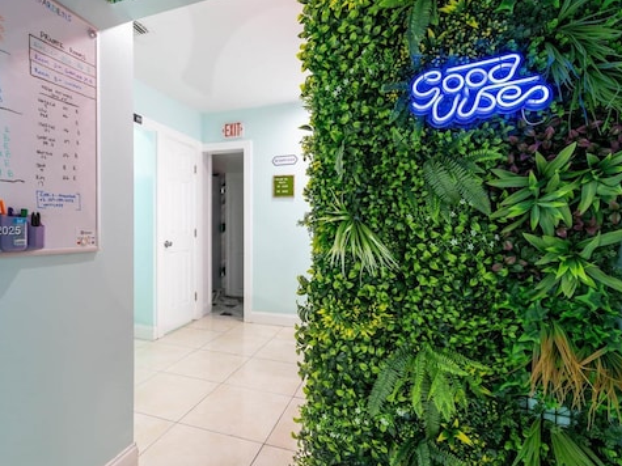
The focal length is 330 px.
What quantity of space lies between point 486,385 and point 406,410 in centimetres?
26

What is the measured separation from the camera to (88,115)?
1.35m

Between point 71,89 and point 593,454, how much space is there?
219 cm

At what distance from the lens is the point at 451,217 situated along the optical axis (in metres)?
1.11

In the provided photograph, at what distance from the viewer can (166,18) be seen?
2238 millimetres

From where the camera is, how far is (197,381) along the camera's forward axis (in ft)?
8.47

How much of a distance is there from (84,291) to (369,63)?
1494 millimetres

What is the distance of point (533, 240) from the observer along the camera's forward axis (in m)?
1.03

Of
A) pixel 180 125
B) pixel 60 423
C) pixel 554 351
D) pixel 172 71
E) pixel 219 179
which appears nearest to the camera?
pixel 554 351

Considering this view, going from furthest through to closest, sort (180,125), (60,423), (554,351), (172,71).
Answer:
(180,125)
(172,71)
(60,423)
(554,351)

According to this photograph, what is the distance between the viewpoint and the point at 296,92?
364cm

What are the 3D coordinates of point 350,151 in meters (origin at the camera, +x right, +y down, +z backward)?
(0.12, -0.28, -1.16)

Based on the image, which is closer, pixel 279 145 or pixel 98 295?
pixel 98 295

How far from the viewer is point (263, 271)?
414cm

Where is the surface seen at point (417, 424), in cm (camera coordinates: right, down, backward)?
(34, 64, -115)

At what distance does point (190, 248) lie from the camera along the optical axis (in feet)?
13.2

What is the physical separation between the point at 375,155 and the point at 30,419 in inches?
64.0

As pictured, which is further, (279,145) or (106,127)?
(279,145)

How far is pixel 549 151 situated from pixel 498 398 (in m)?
0.78

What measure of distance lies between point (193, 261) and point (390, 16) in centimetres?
363

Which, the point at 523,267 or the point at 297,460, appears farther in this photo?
the point at 297,460

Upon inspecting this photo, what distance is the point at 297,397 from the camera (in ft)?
8.12

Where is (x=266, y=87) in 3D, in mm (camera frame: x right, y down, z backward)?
(-509, -1577, -3481)
